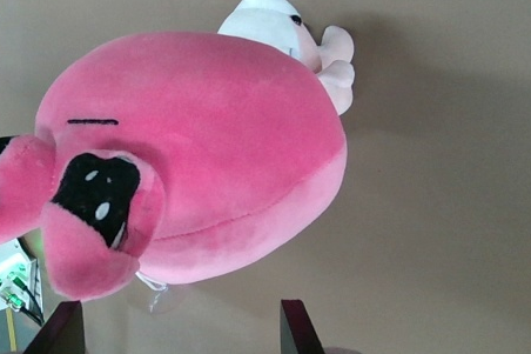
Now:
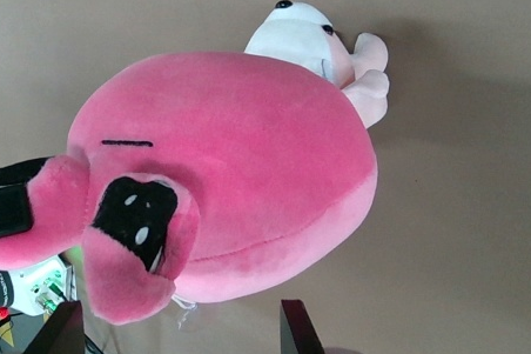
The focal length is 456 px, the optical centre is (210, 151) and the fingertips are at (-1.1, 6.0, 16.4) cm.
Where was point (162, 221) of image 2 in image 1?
[124, 197]
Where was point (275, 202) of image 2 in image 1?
[241, 179]
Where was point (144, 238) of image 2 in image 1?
[105, 213]
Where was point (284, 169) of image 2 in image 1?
[251, 146]
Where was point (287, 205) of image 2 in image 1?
[253, 182]
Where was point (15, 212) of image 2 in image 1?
out of view
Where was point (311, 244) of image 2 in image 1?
[280, 222]
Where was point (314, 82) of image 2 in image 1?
[282, 61]
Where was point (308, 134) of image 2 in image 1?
[275, 112]
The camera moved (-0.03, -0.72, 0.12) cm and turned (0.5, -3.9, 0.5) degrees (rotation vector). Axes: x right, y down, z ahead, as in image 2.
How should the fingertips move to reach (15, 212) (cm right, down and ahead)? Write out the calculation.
In image 1: out of view, so can't triangulate
Estimated depth ≈ 20.4 cm
Right of the camera = (x − centre x) × depth / focal length = (15 − 210) × 20.4 / 456 = -8.7 cm
Down from the camera = (y − centre y) × depth / focal length = (212 − 151) × 20.4 / 456 = 2.7 cm
Offset = (right, down, depth) − fingertips = (-8.7, 2.7, 20.4) − (-1.1, 6.0, 16.4) = (-7.6, -3.3, 4.0) cm
Would the fingertips close on that exact spot? no
